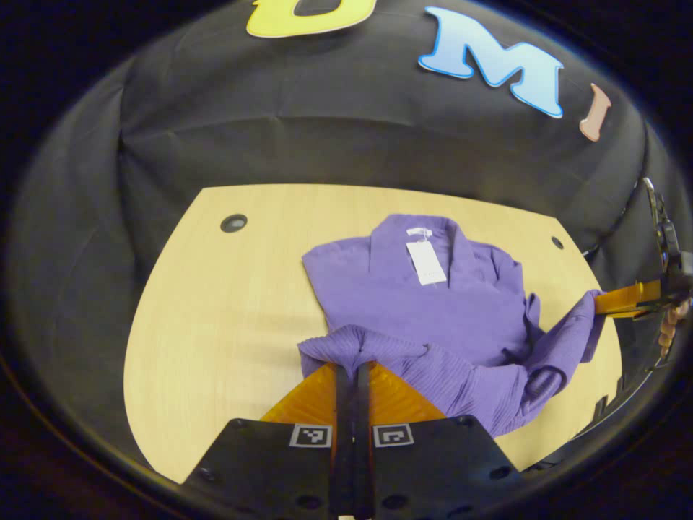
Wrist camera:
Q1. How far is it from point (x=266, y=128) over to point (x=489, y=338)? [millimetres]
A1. About 722 millimetres.

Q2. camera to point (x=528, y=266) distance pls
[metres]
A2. It's 0.439 metres away.

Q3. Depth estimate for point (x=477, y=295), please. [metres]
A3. Its depth is about 0.372 metres.

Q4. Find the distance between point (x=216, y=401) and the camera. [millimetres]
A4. I'd say 226 millimetres.

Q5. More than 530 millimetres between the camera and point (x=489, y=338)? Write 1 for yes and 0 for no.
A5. 0

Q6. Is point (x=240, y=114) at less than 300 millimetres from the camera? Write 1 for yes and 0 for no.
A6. 0

